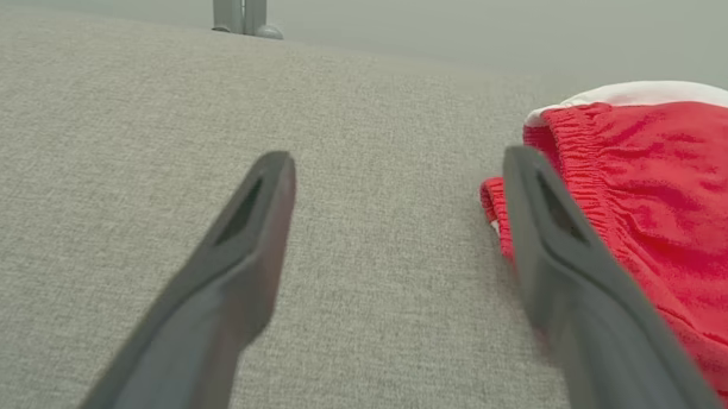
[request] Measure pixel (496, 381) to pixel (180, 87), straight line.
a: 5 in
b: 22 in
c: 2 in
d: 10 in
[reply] d
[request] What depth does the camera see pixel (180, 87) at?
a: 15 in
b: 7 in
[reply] a
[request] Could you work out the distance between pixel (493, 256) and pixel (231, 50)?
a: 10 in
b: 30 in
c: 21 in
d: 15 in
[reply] a
